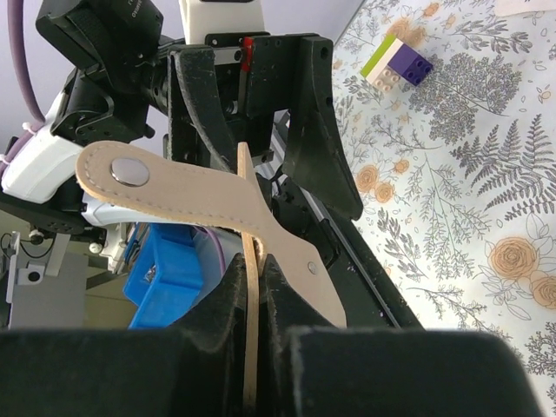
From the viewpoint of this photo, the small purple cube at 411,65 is 466 millimetres away.
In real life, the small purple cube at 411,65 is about 47 millimetres long.
